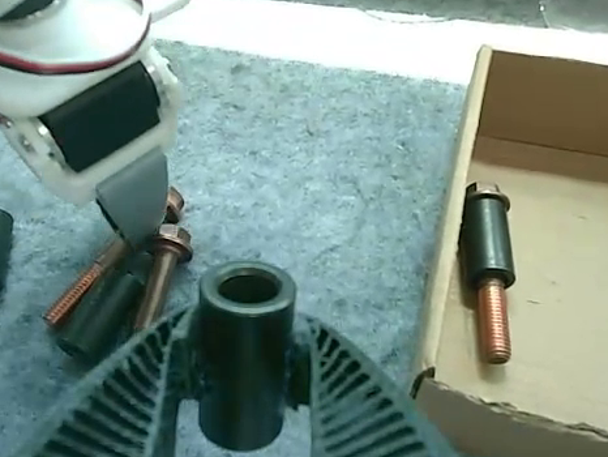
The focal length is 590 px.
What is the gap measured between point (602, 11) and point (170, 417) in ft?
1.164

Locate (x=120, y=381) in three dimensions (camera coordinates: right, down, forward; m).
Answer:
(-0.031, 0.026, 0.099)

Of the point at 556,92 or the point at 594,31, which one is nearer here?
the point at 556,92

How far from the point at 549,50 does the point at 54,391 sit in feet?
0.978

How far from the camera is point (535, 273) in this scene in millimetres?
240

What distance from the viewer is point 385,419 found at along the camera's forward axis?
0.093 meters

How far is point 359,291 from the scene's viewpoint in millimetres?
237

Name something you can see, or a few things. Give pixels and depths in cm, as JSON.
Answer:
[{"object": "box", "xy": [445, 290], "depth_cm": 17.8}, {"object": "sleeve", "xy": [244, 368], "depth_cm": 11.3}]

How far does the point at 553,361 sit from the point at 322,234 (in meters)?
0.100

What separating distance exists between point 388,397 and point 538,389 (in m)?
0.136

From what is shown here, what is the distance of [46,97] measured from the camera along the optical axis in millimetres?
152

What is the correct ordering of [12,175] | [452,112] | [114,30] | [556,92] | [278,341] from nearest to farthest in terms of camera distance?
[278,341] < [114,30] < [556,92] < [12,175] < [452,112]

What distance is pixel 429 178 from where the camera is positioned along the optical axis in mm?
273

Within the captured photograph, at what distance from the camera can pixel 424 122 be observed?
0.296 meters

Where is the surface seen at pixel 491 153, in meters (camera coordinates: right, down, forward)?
(0.087, -0.035, 0.279)

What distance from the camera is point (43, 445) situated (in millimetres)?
82

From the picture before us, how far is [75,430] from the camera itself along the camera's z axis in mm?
86

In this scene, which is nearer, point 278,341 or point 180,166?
point 278,341
